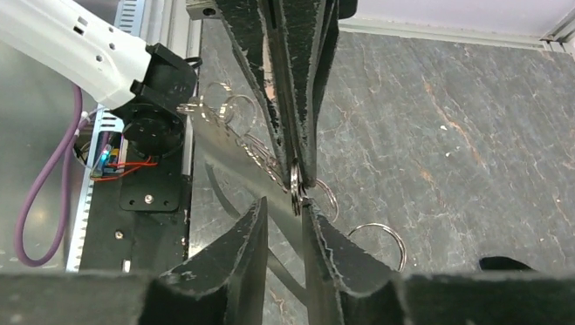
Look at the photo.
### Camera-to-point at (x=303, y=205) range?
15 centimeters

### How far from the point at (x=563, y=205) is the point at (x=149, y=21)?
69 centimeters

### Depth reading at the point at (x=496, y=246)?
52 centimeters

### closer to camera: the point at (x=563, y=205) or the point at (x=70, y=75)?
the point at (x=70, y=75)

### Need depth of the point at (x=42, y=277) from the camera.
3 centimeters

